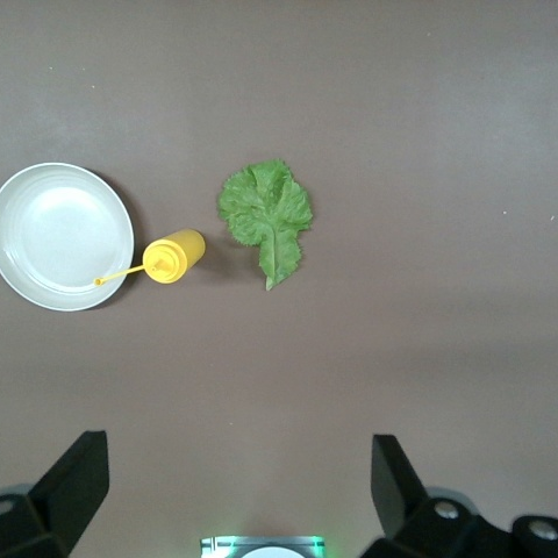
> If I'm looking through this camera, how far away is the yellow squeeze bottle, in centimeters? Return JSON.
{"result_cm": 47.4}
> The gripper needs to line up with the yellow squeeze bottle; what side-to-side move does that take, in centimeters? Return JSON. Count right as positive.
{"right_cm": -9.3}
